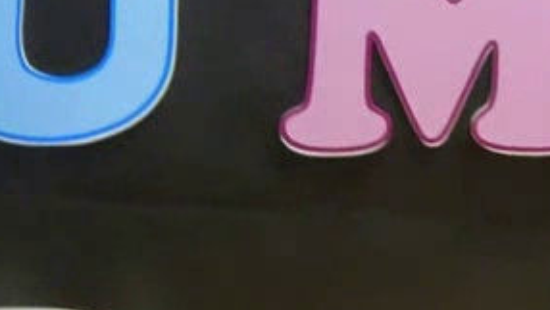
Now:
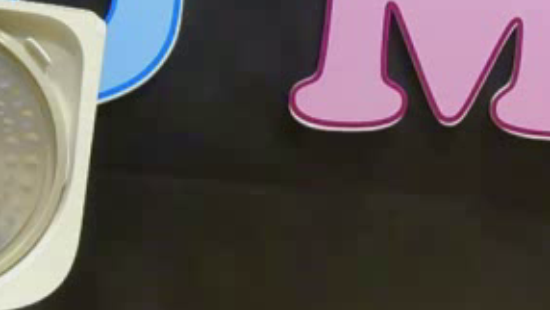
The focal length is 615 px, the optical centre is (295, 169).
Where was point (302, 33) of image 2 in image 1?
[290, 65]
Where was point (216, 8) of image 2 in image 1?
[208, 44]
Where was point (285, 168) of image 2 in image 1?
[280, 193]
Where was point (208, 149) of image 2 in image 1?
[206, 177]
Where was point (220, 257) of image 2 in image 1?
[221, 280]
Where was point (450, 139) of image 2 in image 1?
[435, 159]
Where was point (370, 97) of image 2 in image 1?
[356, 123]
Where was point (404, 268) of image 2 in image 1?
[399, 284]
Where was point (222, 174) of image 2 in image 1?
[220, 201]
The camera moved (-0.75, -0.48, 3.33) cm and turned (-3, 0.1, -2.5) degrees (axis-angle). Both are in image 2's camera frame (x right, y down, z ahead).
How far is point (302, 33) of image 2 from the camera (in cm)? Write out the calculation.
Match in image 1: (290, 65)
Lens distortion: too large to triangulate
Depth by eye: about 58.3 cm
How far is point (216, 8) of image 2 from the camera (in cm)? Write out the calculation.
Match in image 1: (208, 44)
Lens distortion: too large to triangulate
Depth by eye: about 57.8 cm
